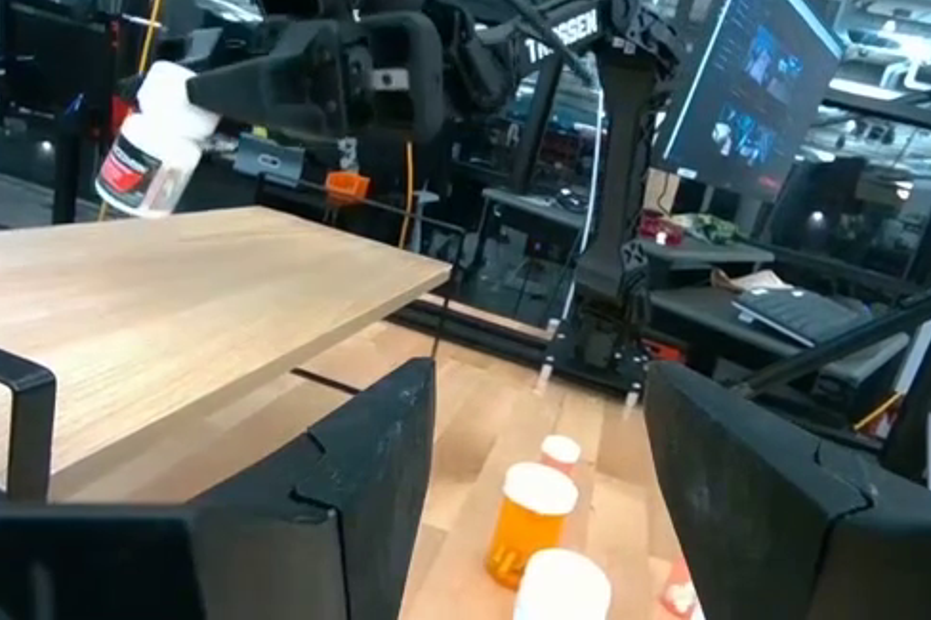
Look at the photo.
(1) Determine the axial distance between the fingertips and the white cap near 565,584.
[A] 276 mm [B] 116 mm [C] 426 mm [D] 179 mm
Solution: [B] 116 mm
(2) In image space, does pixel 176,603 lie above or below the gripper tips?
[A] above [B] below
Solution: [B] below
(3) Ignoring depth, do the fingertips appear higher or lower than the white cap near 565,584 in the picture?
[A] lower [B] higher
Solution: [B] higher
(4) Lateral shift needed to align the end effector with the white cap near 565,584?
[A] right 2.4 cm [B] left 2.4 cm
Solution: [A] right 2.4 cm
